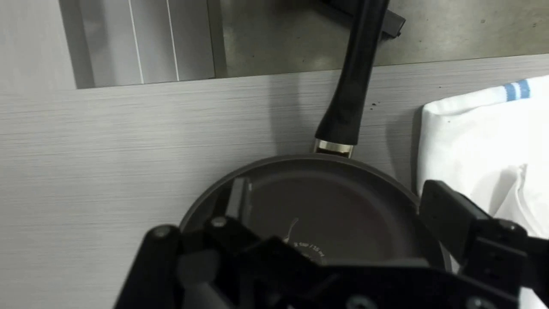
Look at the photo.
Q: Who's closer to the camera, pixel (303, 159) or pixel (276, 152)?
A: pixel (303, 159)
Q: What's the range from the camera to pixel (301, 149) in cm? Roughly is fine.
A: 39 centimetres
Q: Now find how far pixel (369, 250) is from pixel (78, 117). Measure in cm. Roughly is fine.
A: 41 centimetres
